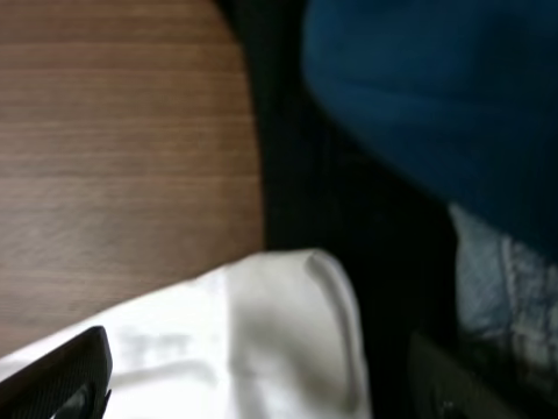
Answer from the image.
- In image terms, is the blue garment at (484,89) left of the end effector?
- nope
